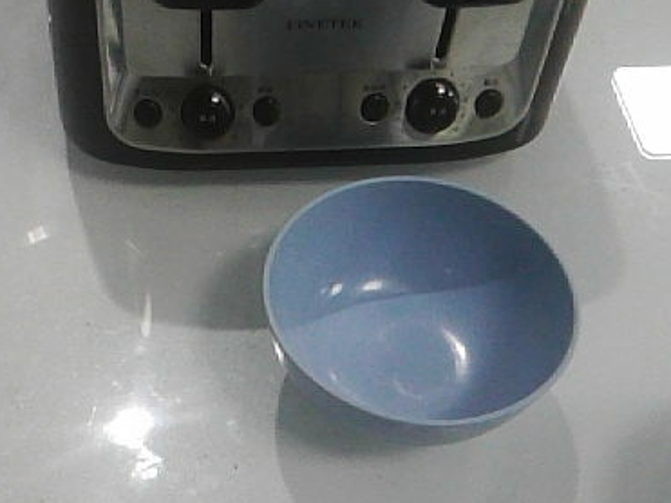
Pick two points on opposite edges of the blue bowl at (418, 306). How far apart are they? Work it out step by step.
Real span ≈ 13.2 cm
Edges: (267, 264), (571, 344)
Apparent span = √((571 − 267)² + (344 − 264)²) = 314 px
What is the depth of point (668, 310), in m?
0.452
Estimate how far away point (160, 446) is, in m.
0.400
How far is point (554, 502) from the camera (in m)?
0.391
